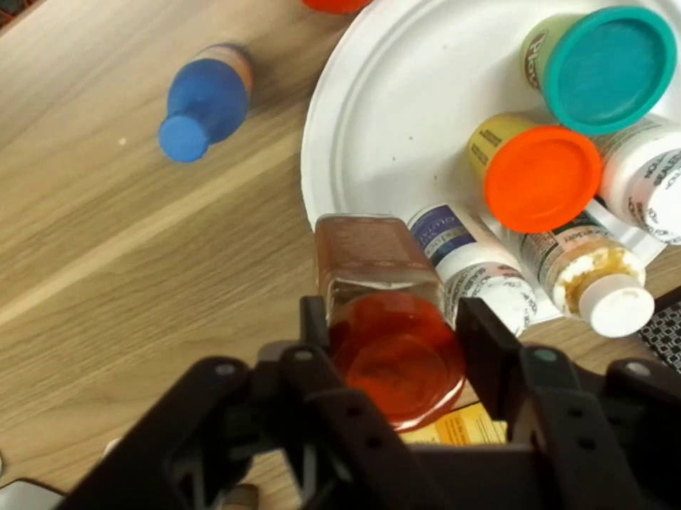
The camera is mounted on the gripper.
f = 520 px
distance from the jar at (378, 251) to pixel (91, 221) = 196mm
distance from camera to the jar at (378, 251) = 193mm
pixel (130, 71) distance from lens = 262mm
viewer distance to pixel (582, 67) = 228mm
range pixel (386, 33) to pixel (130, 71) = 131mm
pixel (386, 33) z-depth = 250mm
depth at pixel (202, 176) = 293mm
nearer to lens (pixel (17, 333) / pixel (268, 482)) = pixel (17, 333)
